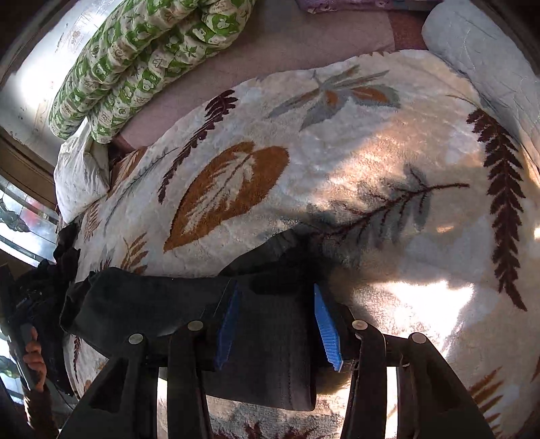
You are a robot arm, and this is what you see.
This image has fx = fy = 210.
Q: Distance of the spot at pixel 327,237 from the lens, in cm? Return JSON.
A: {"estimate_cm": 14.2}
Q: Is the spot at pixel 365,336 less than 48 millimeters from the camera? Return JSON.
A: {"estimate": false}
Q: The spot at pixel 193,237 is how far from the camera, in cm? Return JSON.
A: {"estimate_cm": 20.8}
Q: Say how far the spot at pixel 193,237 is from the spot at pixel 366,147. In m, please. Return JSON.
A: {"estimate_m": 0.192}
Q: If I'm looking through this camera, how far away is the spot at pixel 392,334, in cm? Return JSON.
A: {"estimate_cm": 10.4}
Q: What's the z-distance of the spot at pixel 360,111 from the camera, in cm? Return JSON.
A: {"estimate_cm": 17.9}
